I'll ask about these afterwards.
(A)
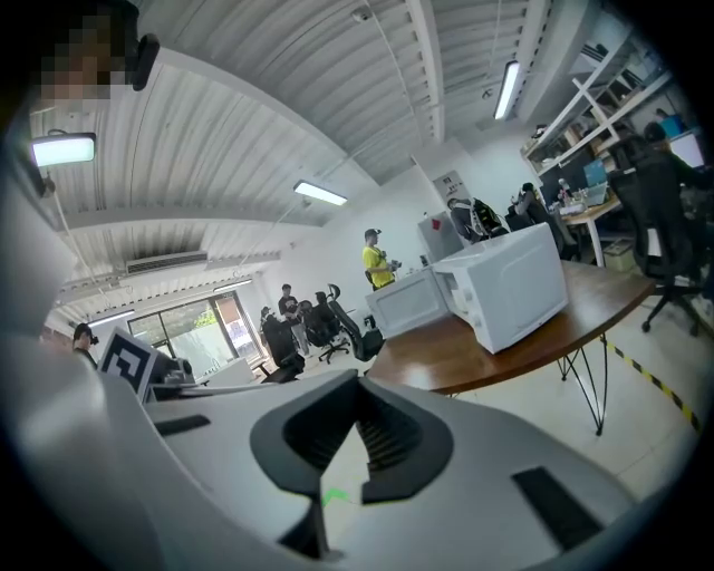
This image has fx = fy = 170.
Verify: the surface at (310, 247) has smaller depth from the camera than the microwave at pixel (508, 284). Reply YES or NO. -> NO
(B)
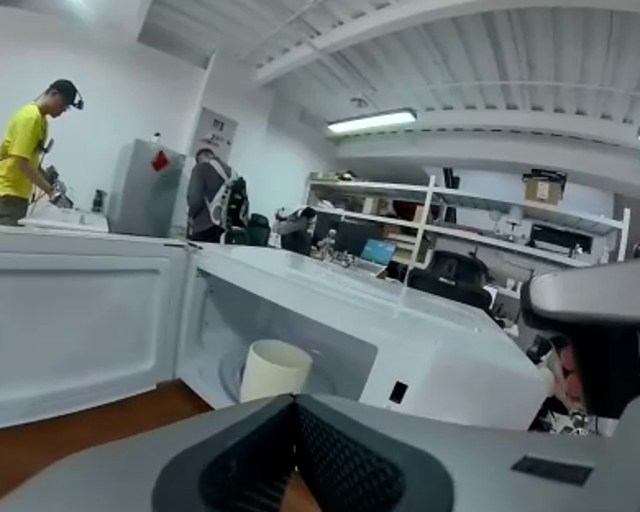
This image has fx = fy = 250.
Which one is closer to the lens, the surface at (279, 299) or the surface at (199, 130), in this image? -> The surface at (279, 299) is the nearer one.
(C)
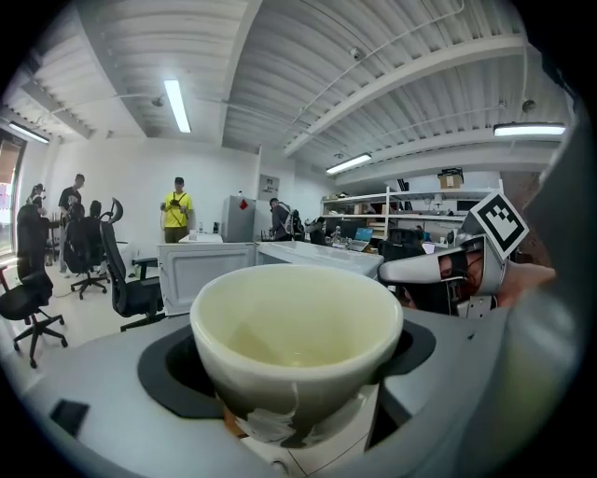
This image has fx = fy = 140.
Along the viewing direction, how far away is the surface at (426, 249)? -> It's roughly 1.63 metres from the lens.
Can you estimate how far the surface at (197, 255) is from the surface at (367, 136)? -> Close to 3.19 metres.
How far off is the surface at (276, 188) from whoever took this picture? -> About 3.14 metres from the camera.
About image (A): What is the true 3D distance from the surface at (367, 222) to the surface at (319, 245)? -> I get 1.35 metres.
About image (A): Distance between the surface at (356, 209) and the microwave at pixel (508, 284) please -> It comes to 3.65 metres.
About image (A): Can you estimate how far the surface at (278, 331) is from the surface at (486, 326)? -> ~2.27 metres
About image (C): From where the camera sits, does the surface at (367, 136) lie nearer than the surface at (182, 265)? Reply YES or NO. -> NO
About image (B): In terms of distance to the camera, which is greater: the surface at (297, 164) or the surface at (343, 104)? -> That's the surface at (297, 164).
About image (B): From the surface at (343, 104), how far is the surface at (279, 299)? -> That's roughly 3.71 metres.
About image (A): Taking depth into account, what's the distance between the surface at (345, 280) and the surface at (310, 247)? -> The distance is about 1.29 metres.
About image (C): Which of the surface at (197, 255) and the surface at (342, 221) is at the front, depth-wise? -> The surface at (197, 255) sits closer.
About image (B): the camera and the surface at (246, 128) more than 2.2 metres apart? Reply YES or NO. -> YES
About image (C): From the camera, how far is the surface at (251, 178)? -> It's about 3.01 metres away.
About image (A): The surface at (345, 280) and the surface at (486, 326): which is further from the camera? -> The surface at (345, 280), by depth.
